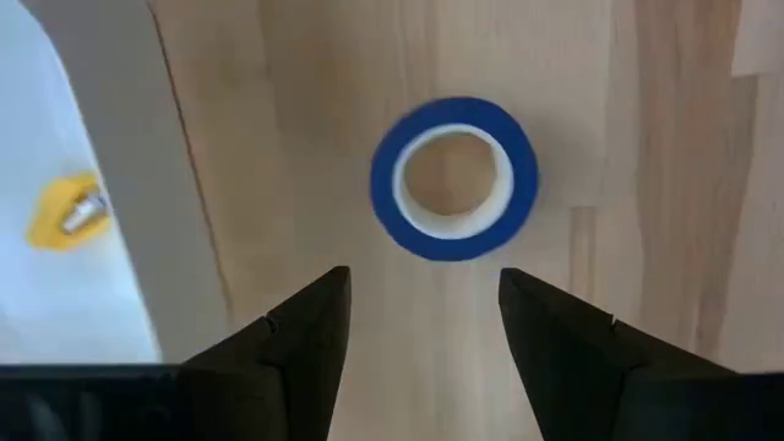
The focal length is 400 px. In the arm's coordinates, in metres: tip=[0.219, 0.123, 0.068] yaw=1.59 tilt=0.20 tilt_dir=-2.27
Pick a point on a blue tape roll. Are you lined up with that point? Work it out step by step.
Blue tape roll: pixel (461, 240)
Going straight down, the gripper lands at: (439, 250)
Gap right in the image ~ 0.008 m
Gap up in the image ~ 0.004 m
Image right, in the arm's axes = (cos(yaw), sin(yaw)) = (cos(1.59), sin(1.59)) = (-0.019, 1.000)
Image up, in the arm's axes = (-sin(yaw), cos(yaw)) = (-1.000, -0.019)
Move = gap right * image right + gap up * image up = 0.008 * (-0.019, 1.000) + 0.004 * (-1.000, -0.019) = (-0.004, 0.008) m
Goal = tip + move = (0.219, 0.123) + (-0.004, 0.008) = (0.215, 0.131) m
Length of the move = sqrt((-0.004)**2 + 0.008**2) = 0.009 m
Lined up (within 0.02 m)? 0.009 < 0.02, so yes
